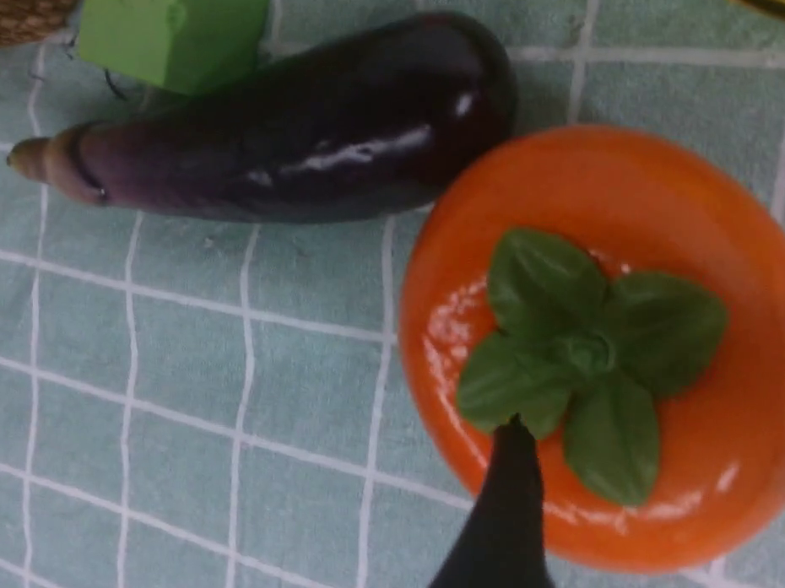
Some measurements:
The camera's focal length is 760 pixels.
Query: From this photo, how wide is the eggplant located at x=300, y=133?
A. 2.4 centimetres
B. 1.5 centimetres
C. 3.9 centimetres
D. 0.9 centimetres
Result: C
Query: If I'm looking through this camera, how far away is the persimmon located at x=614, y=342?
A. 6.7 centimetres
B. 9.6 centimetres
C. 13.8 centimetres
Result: C
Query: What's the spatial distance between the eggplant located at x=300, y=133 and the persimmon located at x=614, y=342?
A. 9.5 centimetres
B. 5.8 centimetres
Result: A
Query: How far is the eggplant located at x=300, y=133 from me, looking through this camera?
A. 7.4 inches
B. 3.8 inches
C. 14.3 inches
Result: A
